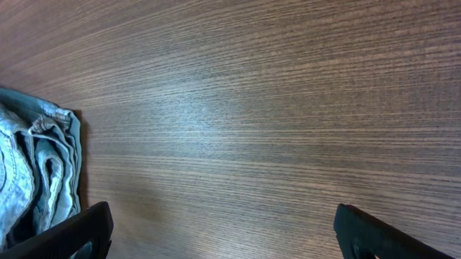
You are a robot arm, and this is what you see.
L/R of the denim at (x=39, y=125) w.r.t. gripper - left
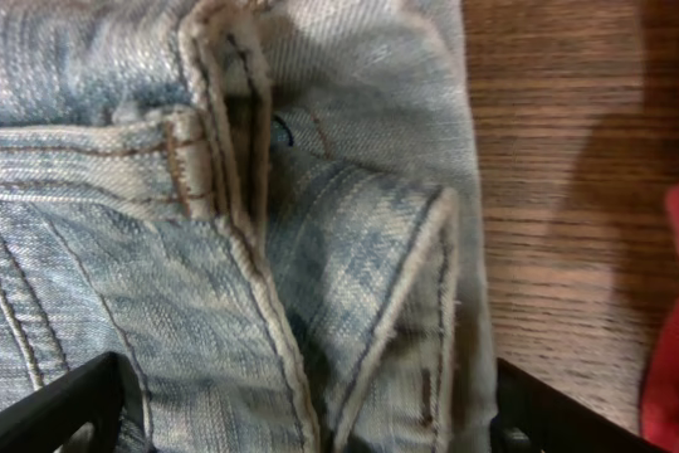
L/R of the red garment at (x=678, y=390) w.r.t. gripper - right
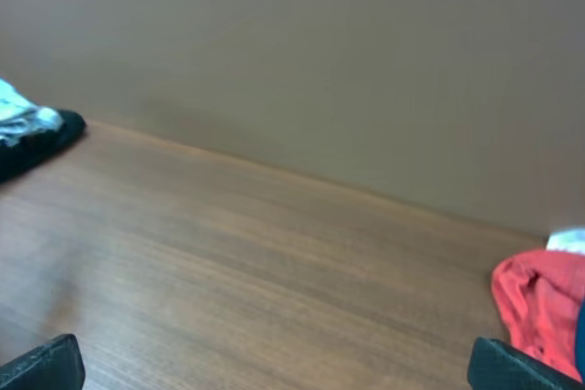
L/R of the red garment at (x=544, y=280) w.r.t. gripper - right
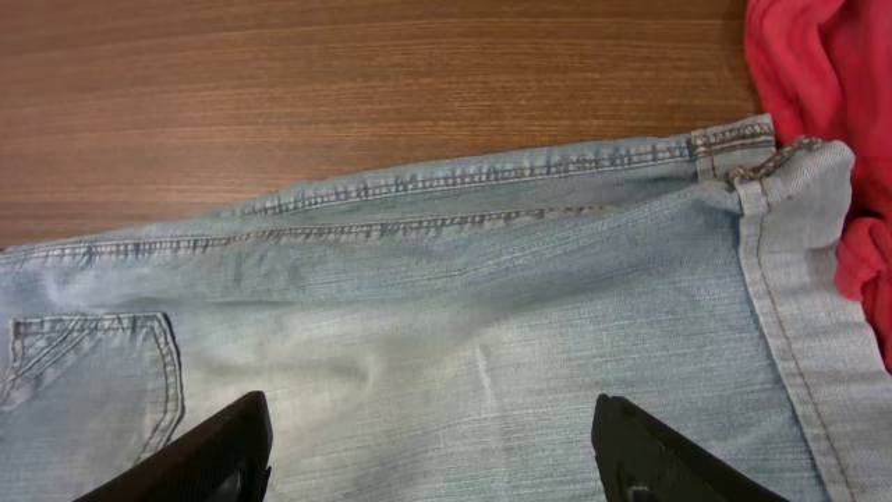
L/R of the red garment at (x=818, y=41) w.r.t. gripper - right
